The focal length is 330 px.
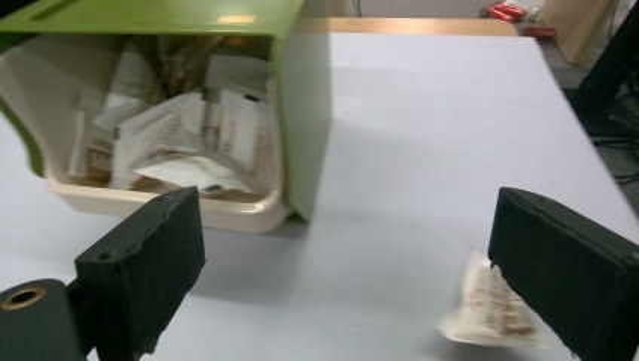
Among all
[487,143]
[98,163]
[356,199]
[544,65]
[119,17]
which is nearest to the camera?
[119,17]

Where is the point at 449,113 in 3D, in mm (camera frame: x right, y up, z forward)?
(116, 59, 289)

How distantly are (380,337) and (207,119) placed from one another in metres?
0.147

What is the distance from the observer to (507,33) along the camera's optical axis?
410mm

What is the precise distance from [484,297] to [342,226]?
9.1 cm

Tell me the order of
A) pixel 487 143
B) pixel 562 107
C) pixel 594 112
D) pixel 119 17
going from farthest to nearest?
pixel 594 112, pixel 562 107, pixel 487 143, pixel 119 17

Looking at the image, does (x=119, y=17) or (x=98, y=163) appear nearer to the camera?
(x=119, y=17)

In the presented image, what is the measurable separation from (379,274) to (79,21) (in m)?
0.201

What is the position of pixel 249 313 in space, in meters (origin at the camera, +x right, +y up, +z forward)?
(-0.039, -0.075, 0.184)

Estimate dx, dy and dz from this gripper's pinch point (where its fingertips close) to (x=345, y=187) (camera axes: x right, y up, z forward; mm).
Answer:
(11, 1, 128)

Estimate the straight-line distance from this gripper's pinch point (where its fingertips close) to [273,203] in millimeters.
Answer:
52

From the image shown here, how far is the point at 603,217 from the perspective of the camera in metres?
0.210

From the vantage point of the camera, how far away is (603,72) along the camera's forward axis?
1133mm

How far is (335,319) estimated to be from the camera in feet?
0.587

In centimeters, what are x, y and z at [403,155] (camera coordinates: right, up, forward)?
(6.6, 1.9, 25.9)

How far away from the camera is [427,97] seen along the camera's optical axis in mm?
307

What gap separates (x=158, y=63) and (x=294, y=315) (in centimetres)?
18.3

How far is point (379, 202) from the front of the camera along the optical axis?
9.05 inches

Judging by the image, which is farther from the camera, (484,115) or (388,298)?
(484,115)

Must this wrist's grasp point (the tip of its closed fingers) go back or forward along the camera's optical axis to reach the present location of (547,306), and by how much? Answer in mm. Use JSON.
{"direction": "back", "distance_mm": 37}

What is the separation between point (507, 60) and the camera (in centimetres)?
33.9

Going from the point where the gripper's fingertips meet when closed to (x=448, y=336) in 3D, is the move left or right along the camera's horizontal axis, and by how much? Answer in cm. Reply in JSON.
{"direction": "right", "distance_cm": 5.3}

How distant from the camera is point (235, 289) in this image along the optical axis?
0.639ft

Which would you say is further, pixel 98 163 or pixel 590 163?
pixel 590 163

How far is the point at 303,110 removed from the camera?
16.7cm

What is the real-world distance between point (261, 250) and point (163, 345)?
74 mm

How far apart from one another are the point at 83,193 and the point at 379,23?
418 millimetres
